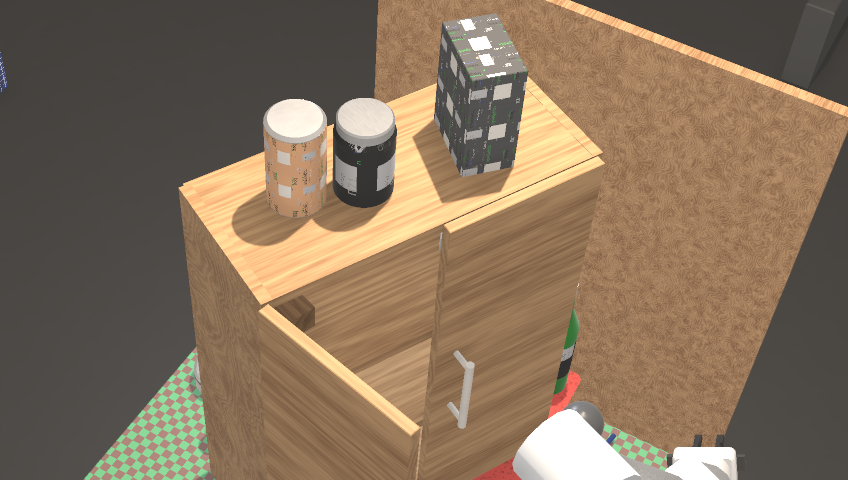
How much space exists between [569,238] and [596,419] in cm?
42.9

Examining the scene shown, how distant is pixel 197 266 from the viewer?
61.50 inches

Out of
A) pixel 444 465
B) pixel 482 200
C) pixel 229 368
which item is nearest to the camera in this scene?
pixel 482 200

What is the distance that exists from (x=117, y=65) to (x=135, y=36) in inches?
4.77

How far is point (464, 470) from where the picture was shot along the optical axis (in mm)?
1920

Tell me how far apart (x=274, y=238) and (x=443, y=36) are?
0.289 metres

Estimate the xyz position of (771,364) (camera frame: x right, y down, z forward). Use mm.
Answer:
(771, 276, 3018)

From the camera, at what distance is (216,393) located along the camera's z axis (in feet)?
5.661

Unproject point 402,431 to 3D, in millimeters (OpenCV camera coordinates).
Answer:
(-21, 185, 1314)

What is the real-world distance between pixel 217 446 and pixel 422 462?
27.8 cm

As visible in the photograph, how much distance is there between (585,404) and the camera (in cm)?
198.1

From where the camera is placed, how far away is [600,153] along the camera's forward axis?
62.00 inches

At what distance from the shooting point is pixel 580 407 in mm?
1975

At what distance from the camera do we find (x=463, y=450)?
1.874 m

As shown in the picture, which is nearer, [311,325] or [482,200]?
[482,200]

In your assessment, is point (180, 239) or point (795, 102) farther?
point (180, 239)

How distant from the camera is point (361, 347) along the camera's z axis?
5.283 feet

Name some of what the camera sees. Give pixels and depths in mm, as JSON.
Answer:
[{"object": "can", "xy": [295, 157], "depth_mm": 1407}]
